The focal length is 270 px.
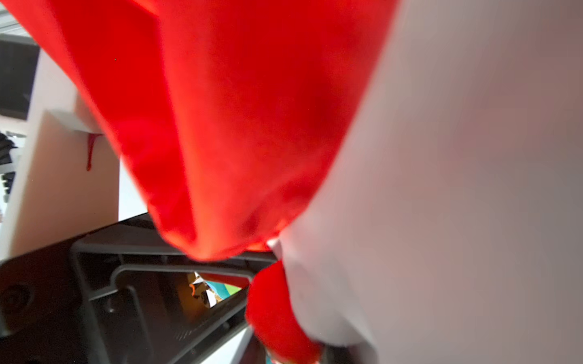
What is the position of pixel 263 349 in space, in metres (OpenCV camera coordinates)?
(-0.008, 0.044, 0.079)

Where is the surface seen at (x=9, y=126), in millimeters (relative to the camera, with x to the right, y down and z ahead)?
(-115, -21, 111)

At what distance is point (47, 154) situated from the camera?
0.310 feet

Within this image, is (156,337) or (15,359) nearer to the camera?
(15,359)

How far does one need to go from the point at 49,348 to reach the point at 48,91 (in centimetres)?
7.7

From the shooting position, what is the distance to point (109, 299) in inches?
3.60

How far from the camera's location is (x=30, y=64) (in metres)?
0.097

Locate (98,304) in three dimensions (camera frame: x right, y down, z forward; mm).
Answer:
(-62, 37, 89)

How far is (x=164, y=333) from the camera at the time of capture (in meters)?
0.103

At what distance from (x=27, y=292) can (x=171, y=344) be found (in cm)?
4.8

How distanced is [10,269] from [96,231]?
27mm

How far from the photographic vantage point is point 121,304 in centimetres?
9.4

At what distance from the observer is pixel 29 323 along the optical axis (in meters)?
0.078

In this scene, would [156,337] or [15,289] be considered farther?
[156,337]

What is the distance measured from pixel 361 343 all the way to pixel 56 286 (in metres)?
0.089

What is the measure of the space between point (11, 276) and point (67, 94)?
2.16 inches

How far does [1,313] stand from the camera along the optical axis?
0.237 ft

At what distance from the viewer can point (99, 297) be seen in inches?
3.50

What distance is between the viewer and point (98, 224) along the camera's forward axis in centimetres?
11.8
